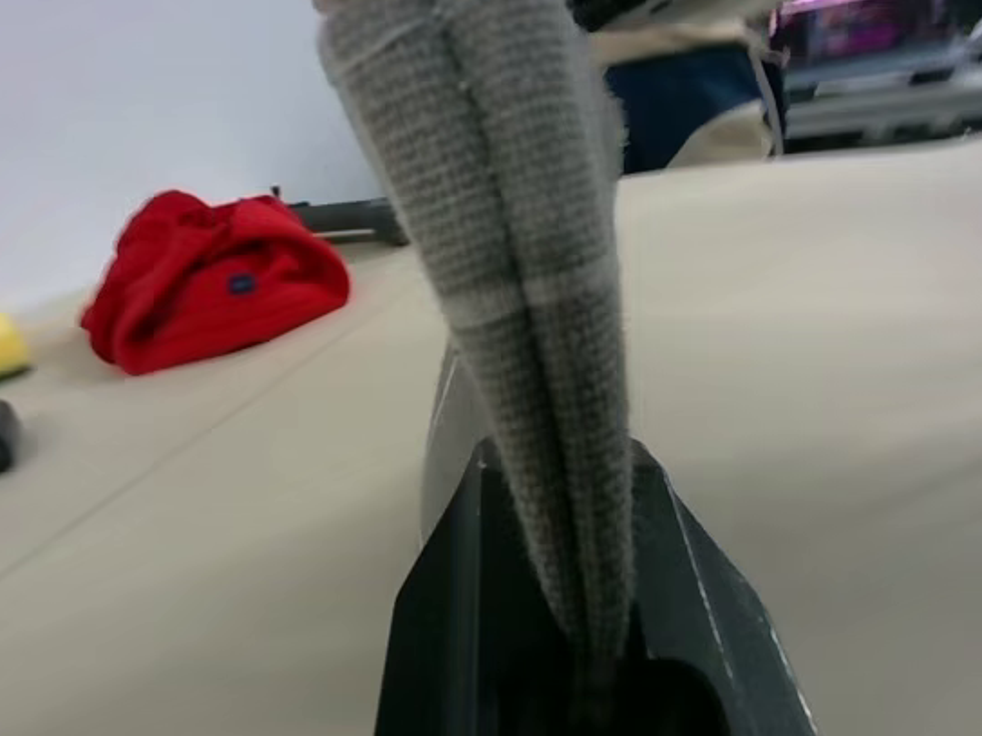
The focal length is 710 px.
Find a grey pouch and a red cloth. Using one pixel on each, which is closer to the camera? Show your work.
Grey pouch: pixel (501, 237), depth ≈ 5.7 cm
Red cloth: pixel (212, 299), depth ≈ 42.8 cm
Compare the depths: 5.7 < 42.8
Closer: grey pouch
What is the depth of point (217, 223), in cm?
45.9
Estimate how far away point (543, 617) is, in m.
0.061
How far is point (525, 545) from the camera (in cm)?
6.6
